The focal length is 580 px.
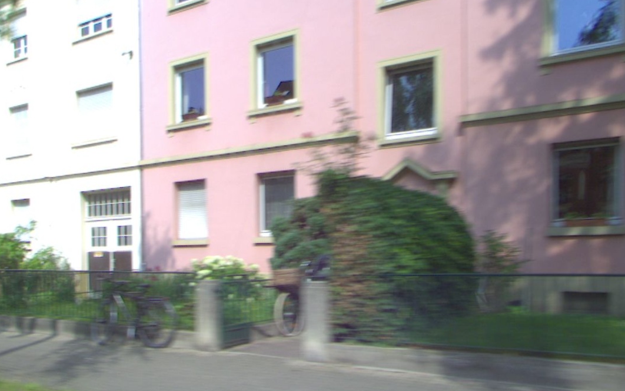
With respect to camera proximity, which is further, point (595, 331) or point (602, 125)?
point (602, 125)

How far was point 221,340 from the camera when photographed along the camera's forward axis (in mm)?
8120

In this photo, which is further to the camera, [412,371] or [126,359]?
[126,359]

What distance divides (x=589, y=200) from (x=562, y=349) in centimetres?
1031

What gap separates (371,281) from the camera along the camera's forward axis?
281 inches

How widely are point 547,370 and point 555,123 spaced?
6997 mm

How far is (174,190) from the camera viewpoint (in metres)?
16.5

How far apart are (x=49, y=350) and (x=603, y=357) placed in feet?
24.5

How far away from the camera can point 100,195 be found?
60.9ft

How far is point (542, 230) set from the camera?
11.8 meters

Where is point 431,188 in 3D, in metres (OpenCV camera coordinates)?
(2.56, -0.13, 13.05)

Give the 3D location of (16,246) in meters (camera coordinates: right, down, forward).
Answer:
(-9.44, 1.51, 17.60)

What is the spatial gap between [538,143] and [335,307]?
6655 millimetres

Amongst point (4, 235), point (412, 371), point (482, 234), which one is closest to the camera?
point (412, 371)

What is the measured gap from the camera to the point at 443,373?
6497 mm

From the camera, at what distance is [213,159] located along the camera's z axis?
1577cm

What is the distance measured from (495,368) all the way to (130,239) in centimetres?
1366

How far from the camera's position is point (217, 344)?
8.09 metres

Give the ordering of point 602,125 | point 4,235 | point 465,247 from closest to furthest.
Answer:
point 465,247 < point 602,125 < point 4,235

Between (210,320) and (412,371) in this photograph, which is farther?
(210,320)

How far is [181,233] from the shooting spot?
16476mm

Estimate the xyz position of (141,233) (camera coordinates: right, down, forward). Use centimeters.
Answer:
(-516, 108, 1701)

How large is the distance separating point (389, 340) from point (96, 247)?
45.7ft
